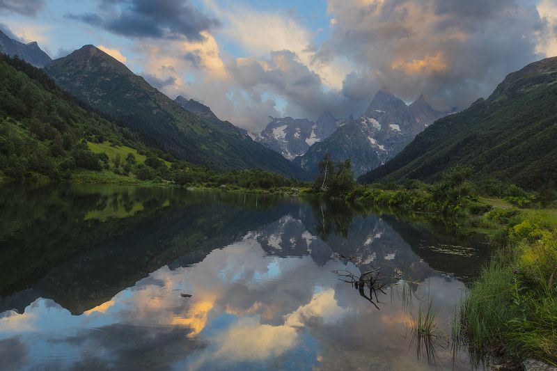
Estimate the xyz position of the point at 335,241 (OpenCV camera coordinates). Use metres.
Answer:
(6.34, 6.30, 37.75)

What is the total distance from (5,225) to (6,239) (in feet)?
23.7

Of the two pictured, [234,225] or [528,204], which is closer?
[234,225]

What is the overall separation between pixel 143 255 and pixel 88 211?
27676 mm

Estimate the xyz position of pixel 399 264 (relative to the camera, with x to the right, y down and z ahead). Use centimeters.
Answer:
(997, 655, 2789)

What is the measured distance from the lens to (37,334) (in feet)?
42.4

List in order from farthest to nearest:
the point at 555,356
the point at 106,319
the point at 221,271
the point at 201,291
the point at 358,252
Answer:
the point at 358,252 > the point at 221,271 > the point at 201,291 > the point at 106,319 > the point at 555,356

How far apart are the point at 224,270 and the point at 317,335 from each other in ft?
36.9

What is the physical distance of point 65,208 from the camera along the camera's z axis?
49969 millimetres

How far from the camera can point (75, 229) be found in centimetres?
3438

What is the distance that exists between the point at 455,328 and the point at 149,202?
66674 mm

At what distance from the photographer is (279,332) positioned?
47.4 ft

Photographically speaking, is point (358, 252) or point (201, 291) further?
point (358, 252)

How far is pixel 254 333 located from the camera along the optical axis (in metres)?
14.2

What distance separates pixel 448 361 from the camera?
12.2m

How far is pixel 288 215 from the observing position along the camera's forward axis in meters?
65.9

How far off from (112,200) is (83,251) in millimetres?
48603

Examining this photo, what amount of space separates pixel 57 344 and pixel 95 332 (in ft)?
4.29

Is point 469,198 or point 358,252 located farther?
point 469,198

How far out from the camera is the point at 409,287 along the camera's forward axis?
20.8m

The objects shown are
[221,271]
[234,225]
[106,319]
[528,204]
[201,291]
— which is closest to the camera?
[106,319]

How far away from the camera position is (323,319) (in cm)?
1614

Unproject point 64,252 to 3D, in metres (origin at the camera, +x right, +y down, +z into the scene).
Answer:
(-15.91, 4.97, 25.11)
